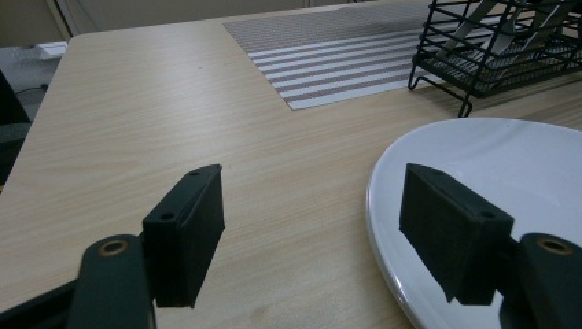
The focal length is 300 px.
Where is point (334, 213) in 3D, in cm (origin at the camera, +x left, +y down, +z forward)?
(-2.7, 2.9, 18.2)

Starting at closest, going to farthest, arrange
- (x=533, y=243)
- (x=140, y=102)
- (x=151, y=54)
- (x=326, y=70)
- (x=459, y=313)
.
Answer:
(x=533, y=243) → (x=459, y=313) → (x=140, y=102) → (x=326, y=70) → (x=151, y=54)

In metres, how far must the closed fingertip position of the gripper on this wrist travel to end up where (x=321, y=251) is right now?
0.06

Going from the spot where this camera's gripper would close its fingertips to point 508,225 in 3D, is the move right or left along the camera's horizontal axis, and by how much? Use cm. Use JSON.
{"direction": "right", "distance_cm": 4.0}

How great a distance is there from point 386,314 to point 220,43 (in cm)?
38.7

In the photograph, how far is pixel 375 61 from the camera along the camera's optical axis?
35.9 cm

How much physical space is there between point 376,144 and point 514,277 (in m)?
0.17

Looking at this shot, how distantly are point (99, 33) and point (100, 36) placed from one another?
16mm

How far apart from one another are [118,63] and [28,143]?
16.1 cm

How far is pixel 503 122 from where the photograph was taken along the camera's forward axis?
0.699 ft

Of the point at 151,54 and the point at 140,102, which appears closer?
the point at 140,102

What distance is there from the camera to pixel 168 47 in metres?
0.40

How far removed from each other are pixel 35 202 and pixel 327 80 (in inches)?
10.51

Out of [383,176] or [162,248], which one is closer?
[162,248]

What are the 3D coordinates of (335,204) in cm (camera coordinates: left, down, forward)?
(-2.8, 2.5, 18.7)

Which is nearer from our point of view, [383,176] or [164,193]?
[383,176]

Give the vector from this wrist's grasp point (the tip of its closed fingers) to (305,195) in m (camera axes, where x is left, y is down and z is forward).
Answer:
(0.000, 0.012, 0.079)

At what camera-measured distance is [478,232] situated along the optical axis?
68 millimetres

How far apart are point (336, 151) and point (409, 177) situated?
5.19 inches

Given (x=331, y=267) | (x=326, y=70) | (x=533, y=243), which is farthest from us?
(x=326, y=70)

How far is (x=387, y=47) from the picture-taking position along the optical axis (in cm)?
39.3

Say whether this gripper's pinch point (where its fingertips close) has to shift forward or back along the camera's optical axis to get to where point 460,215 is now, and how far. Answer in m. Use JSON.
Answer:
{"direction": "back", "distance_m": 0.041}

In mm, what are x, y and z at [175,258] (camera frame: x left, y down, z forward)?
(27, 22, 70)

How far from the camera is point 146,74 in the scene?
0.33 metres

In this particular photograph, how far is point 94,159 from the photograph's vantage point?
22.0cm

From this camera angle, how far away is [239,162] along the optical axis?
0.714 ft

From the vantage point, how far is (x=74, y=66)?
0.35 meters
